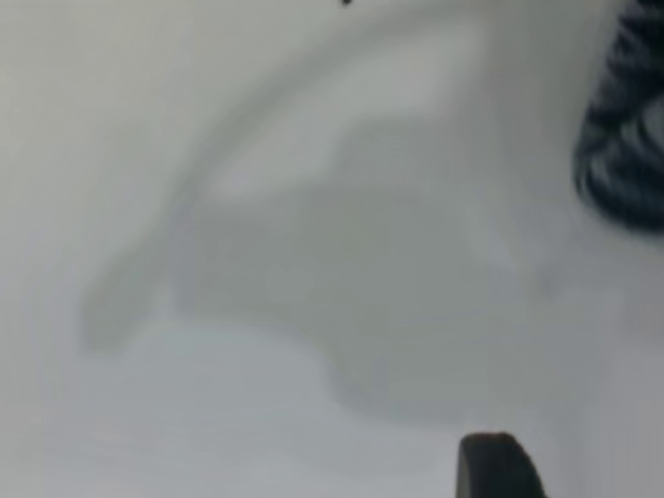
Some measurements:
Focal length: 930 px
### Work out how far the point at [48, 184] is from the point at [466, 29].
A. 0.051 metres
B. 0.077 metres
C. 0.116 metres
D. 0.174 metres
C.

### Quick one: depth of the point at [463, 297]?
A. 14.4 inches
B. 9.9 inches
B.

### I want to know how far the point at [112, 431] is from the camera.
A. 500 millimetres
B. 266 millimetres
B.

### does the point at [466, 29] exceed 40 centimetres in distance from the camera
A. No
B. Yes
A.

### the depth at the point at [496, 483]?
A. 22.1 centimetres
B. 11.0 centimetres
B.

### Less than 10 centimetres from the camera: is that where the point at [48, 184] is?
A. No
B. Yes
A.

